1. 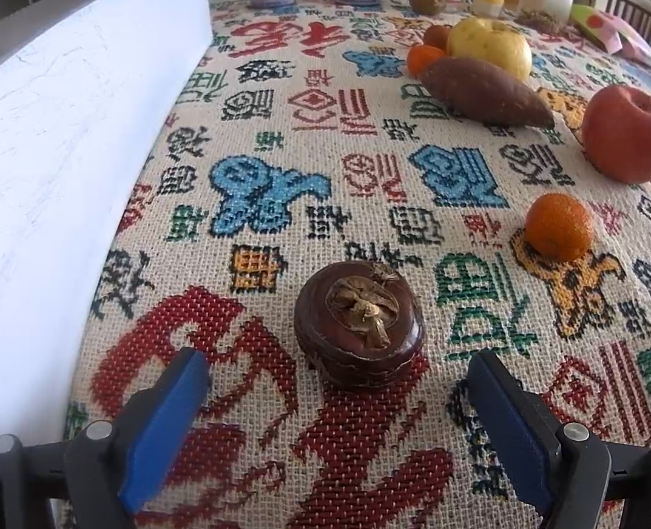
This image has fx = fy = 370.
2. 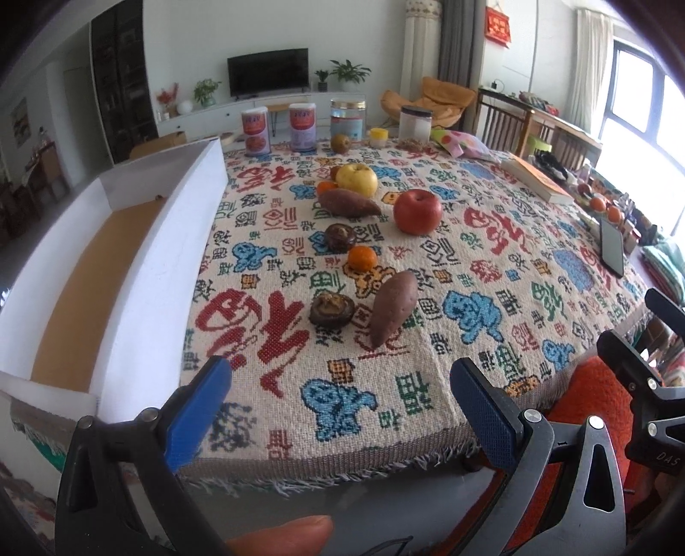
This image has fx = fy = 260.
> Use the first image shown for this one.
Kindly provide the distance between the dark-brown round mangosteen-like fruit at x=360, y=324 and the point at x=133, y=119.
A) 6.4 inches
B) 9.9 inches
A) 6.4 inches
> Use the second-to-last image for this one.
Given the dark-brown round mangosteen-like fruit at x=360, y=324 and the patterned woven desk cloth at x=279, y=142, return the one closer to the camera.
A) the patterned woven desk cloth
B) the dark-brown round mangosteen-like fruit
B) the dark-brown round mangosteen-like fruit
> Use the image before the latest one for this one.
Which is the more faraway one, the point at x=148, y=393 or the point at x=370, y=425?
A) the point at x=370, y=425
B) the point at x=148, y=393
A) the point at x=370, y=425
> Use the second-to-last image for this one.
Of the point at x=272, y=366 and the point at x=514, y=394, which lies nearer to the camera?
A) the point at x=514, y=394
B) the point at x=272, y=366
A) the point at x=514, y=394
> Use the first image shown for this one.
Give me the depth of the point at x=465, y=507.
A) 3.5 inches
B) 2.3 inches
A) 3.5 inches
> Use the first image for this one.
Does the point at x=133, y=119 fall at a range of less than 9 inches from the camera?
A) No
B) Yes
B) Yes
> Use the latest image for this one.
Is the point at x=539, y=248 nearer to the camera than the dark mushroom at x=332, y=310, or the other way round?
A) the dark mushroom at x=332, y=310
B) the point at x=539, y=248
A) the dark mushroom at x=332, y=310
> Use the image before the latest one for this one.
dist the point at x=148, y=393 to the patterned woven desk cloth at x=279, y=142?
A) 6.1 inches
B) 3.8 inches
A) 6.1 inches
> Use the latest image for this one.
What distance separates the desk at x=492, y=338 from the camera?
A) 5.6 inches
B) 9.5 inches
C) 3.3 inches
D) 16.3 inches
B) 9.5 inches
